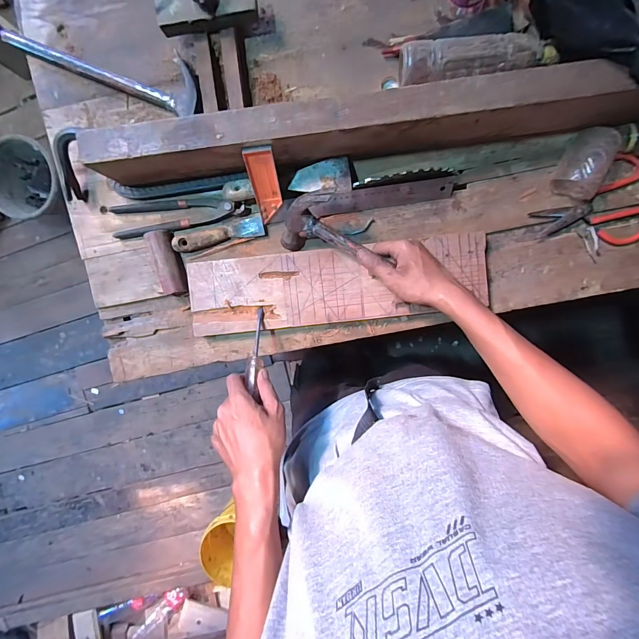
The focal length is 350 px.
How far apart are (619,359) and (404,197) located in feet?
4.391

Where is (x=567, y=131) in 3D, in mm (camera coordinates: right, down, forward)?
(383, -290, 535)

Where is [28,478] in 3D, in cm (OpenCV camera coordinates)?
(-132.9, 72.7, 157.6)

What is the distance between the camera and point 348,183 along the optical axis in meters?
0.518

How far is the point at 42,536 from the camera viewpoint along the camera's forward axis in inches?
63.39

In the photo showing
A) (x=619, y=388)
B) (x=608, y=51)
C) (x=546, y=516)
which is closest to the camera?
(x=546, y=516)

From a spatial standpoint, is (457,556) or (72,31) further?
(72,31)

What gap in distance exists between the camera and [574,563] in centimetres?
21.2

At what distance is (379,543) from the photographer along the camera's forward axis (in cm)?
27.1

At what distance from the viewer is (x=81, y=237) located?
1.909 feet

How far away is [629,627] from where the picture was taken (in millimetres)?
176

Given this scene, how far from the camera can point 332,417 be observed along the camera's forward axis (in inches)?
22.50

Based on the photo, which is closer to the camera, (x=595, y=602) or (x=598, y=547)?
(x=595, y=602)

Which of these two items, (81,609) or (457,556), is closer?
(457,556)

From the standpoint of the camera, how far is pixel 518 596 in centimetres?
19.8

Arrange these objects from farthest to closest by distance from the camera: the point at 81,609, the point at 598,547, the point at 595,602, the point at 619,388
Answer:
the point at 81,609 > the point at 619,388 > the point at 598,547 > the point at 595,602

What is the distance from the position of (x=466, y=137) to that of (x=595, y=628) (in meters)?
0.549

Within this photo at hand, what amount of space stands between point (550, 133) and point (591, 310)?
1.056 metres

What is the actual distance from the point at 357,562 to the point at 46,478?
6.184 feet

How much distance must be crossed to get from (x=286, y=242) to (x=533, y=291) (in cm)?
40.9

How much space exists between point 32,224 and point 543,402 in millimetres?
1803

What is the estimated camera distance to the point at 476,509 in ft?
0.872

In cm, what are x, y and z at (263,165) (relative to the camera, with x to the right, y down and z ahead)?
(-7.9, -21.6, 48.5)
